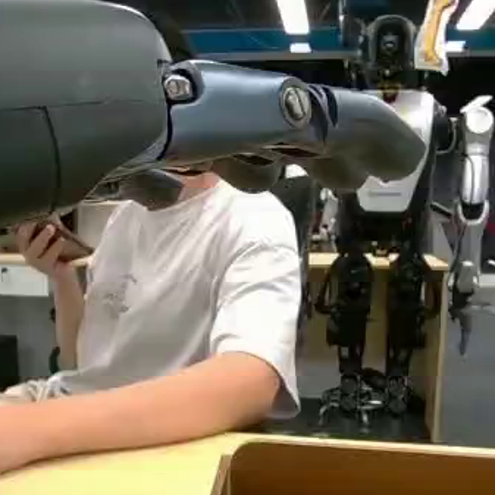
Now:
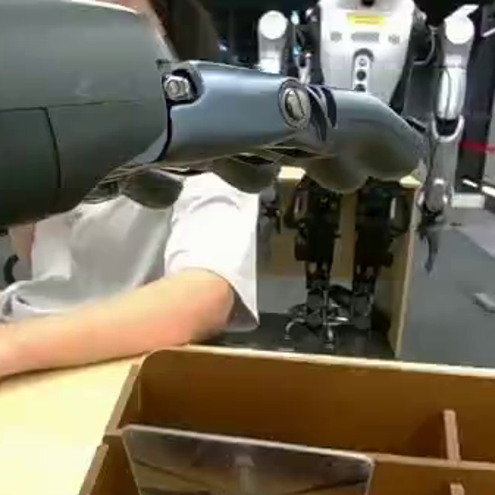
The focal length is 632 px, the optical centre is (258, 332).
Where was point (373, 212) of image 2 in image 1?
[404, 295]
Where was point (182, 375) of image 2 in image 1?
[276, 465]
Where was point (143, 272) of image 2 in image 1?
[187, 357]
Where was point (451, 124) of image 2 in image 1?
[477, 208]
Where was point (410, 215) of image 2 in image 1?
[441, 297]
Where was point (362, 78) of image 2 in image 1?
hidden
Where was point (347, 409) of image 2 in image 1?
out of view
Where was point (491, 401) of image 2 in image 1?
out of view
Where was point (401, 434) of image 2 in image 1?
out of view
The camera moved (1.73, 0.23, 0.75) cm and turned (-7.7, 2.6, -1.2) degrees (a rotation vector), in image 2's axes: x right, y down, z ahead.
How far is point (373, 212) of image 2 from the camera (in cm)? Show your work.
Same point in image 1: (404, 295)
Lens distortion: small
Corrected for the turn = (404, 295) rotated by (7.7, -2.6, 1.2) degrees = (378, 212)
Parallax in x = 378 - 373 = 5 px, too small to triangulate
Depth by eye ~ 202.4 cm
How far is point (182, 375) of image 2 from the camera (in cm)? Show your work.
Same point in image 1: (276, 465)
Lens distortion: small
Corrected for the turn = (276, 465) rotated by (7.7, -2.6, 1.2) degrees = (245, 378)
Parallax in x = 245 - 182 = 63 px
Pixels from centre = 245 - 258 = -13 px
Depth = (focal length * move right - pixels from centre * move ahead) / parallax = (632 * 1.73 - (-13) * 0.75) / 63 = (1093.36 - (-9.75)) / 63 = 1103.11 / 63 = 17.5 cm
